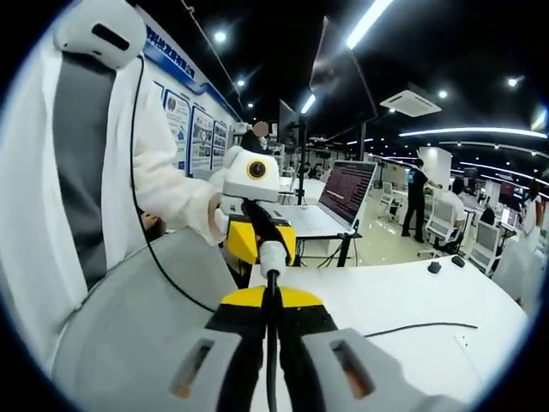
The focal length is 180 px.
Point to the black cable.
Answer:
(272, 344)

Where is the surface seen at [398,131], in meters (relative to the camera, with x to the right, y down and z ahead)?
(3.501, -2.143, 3.900)

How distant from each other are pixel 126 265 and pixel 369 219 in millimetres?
4452

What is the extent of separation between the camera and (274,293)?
4.40 inches

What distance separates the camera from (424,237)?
259.4cm

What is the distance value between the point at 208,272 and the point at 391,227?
3997 millimetres

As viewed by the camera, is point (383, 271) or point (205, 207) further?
point (383, 271)

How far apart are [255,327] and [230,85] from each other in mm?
4153

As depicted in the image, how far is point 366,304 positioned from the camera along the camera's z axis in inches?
16.58

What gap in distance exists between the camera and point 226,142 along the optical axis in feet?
12.894

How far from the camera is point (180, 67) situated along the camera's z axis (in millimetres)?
1597

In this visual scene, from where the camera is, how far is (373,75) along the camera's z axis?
1.959m

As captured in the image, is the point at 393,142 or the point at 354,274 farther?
the point at 393,142

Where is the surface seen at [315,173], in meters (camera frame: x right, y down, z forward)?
(1.051, -0.873, 4.542)

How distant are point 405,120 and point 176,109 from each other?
4.804 metres

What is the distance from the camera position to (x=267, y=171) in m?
0.248

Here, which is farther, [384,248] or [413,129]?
[413,129]

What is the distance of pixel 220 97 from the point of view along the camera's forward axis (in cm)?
300.8
